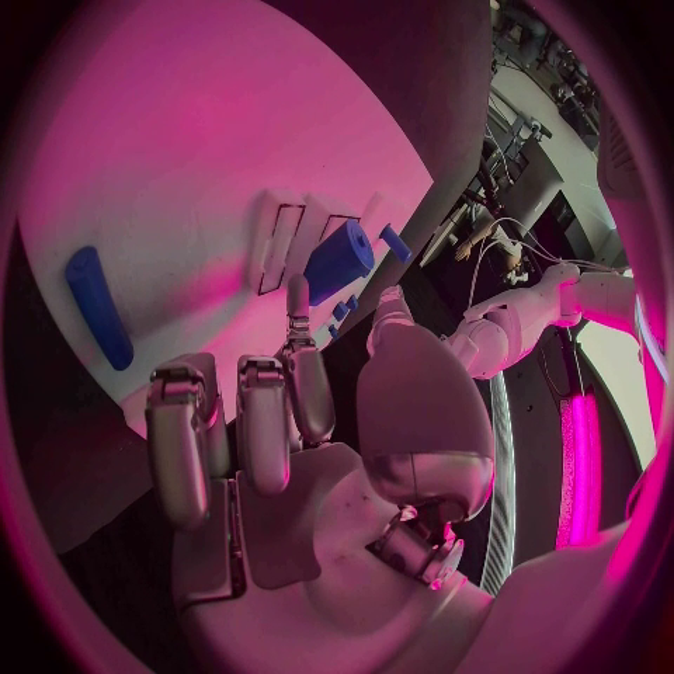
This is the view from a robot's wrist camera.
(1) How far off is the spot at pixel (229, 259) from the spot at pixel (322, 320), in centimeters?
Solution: roughly 19.7 cm
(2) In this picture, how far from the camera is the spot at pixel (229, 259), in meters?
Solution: 0.096 m from the camera.
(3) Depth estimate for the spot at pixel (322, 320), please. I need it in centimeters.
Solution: 28.8 cm from the camera.
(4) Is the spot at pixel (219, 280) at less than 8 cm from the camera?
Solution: no
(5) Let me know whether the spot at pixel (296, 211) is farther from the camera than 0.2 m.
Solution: no
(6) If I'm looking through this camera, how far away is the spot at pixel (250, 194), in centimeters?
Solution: Maybe 7.9 cm.
